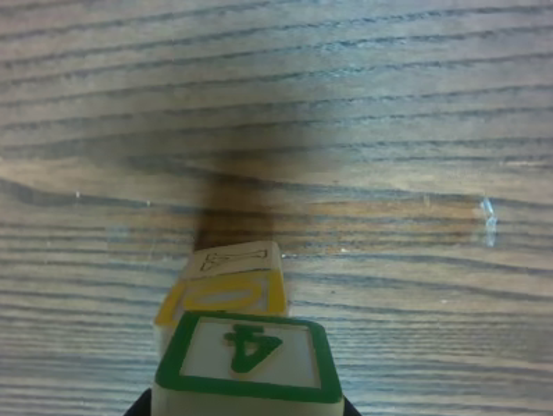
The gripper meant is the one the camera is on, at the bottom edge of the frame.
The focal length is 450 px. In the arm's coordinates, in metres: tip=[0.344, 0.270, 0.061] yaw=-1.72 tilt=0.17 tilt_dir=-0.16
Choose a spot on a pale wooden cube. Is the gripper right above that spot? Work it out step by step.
Pale wooden cube: at (250, 368)
Spot straight below the gripper: (256, 414)
Error right in the image ≈ -0.001 m
Error up in the image ≈ 0.017 m
Image right, in the arm's axes = (cos(yaw), sin(yaw)) = (cos(-1.72), sin(-1.72)) = (-0.149, -0.989)
Image up, in the arm's axes = (-sin(yaw), cos(yaw)) = (0.989, -0.149)
Move = error right · image right + error up · image up = -0.001 · (-0.149, -0.989) + 0.017 · (0.989, -0.149) = (0.017, -0.002) m
New position = tip + move = (0.344, 0.270) + (0.017, -0.002) = (0.361, 0.268) m
Length of the move = √(0.017² + (-0.002)²) = 0.017 m
Lined up (within 0.02 m)? 0.017 < 0.02, so yes
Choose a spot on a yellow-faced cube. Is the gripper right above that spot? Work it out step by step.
Yellow-faced cube: at (227, 291)
Spot straight below the gripper: (256, 414)
Error right in the image ≈ -0.007 m
Error up in the image ≈ 0.017 m
Image right, in the arm's axes = (cos(yaw), sin(yaw)) = (cos(-1.72), sin(-1.72)) = (-0.149, -0.989)
Image up, in the arm's axes = (-sin(yaw), cos(yaw)) = (0.989, -0.149)
Move = error right · image right + error up · image up = -0.007 · (-0.149, -0.989) + 0.017 · (0.989, -0.149) = (0.018, 0.004) m
New position = tip + move = (0.344, 0.270) + (0.018, 0.004) = (0.362, 0.274) m
Length of the move = √(0.018² + 0.004²) = 0.018 m
Lined up (within 0.02 m)? 0.018 < 0.02, so yes
